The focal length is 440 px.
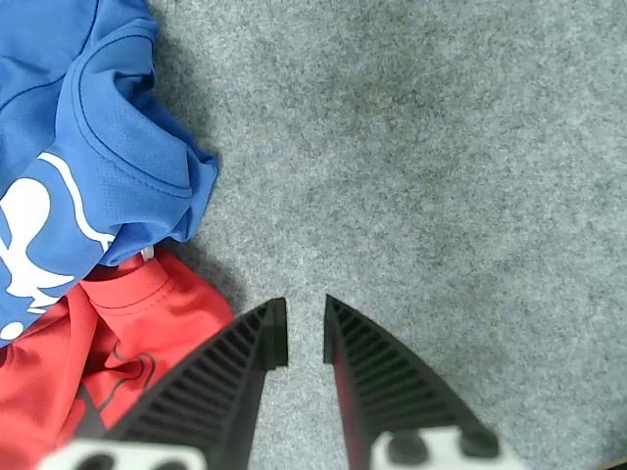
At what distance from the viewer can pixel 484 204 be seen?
0.239m

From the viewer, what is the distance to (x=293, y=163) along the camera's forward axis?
0.793 ft

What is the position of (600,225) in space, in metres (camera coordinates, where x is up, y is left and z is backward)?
(0.005, -0.153, -0.237)

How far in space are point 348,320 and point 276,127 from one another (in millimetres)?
148

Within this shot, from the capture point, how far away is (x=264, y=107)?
0.783 ft

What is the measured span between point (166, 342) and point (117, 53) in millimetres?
142

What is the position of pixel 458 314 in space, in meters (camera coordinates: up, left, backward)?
(-0.044, -0.082, -0.247)

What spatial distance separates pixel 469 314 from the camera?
247 mm

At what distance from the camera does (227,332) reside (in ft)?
0.374

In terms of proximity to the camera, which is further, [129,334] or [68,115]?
[129,334]

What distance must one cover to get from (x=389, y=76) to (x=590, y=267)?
14.9 cm

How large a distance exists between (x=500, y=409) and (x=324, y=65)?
215mm

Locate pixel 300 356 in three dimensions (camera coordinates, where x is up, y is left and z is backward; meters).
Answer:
(-0.070, 0.007, -0.256)

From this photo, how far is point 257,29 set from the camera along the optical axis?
0.768 feet

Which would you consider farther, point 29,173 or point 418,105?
point 418,105

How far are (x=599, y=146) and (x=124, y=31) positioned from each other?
0.243m

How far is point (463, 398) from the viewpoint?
0.831 ft

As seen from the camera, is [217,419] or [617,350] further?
[617,350]

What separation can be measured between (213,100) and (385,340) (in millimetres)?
179

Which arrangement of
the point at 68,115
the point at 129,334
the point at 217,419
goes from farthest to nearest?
1. the point at 129,334
2. the point at 68,115
3. the point at 217,419

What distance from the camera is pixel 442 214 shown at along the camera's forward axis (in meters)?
0.241

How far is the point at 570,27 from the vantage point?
22.4cm

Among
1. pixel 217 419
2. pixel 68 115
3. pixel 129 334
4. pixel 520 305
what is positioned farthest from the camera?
pixel 520 305
